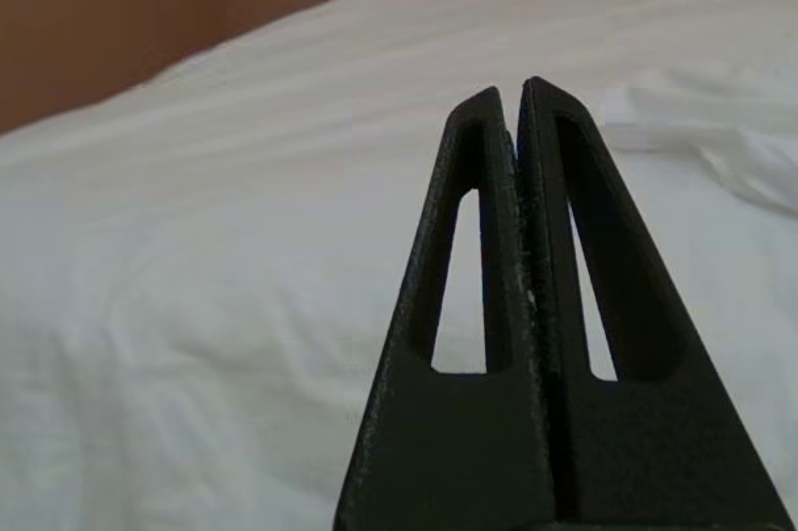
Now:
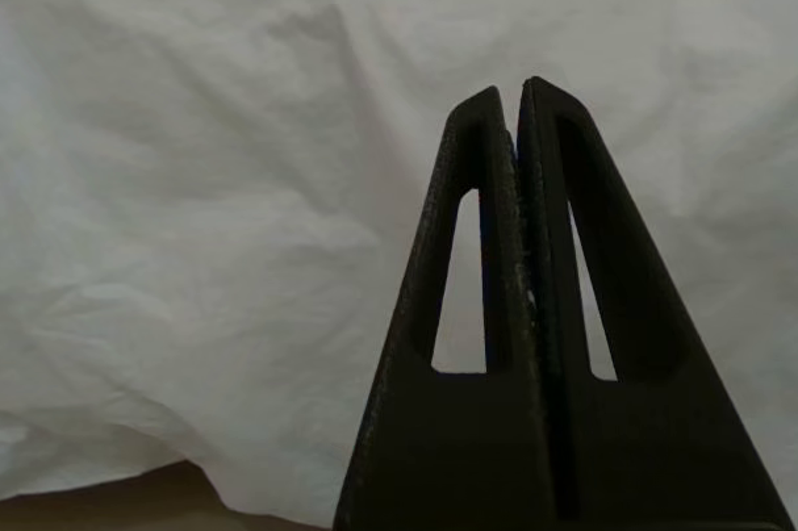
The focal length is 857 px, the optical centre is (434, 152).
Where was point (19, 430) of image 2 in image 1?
out of view
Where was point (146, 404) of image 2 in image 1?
out of view
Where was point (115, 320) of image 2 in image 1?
out of view
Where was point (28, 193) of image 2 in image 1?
out of view
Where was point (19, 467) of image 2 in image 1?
out of view
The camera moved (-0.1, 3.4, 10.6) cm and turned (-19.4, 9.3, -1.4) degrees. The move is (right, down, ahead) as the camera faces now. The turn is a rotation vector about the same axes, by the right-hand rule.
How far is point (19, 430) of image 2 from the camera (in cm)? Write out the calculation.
Match in image 1: out of view, so can't triangulate
Depth by eye ≈ 49.2 cm
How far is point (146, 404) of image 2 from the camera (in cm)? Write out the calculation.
Match in image 1: out of view, so can't triangulate
Depth by eye ≈ 45.1 cm
